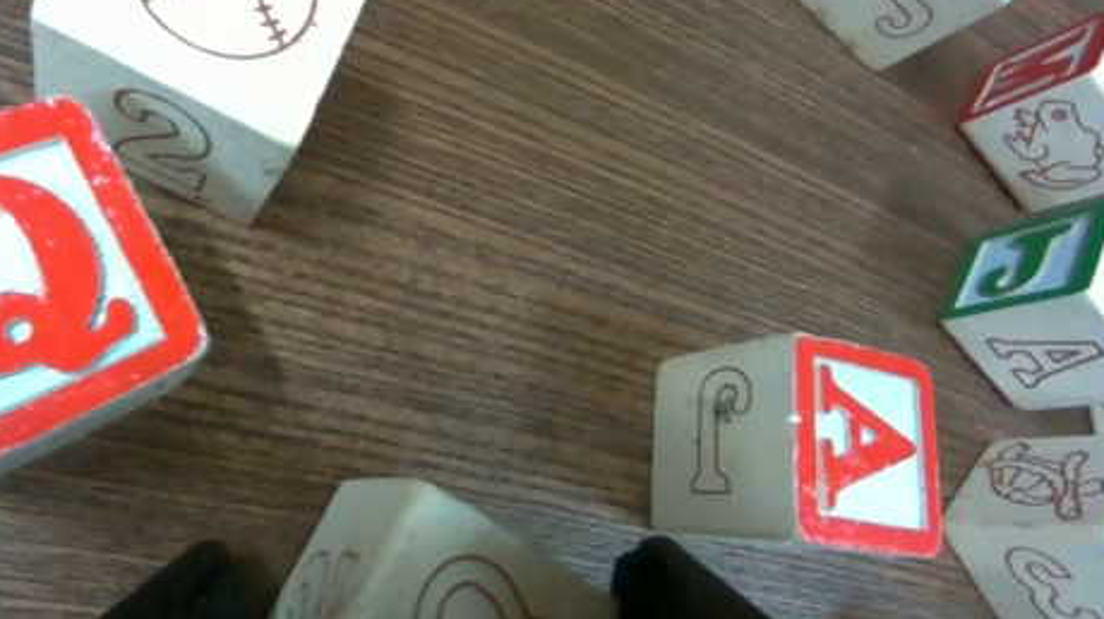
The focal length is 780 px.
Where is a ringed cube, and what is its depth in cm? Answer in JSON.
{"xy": [798, 437], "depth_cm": 10.8}
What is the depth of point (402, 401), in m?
0.118
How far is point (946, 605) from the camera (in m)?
0.157
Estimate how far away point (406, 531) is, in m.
0.085
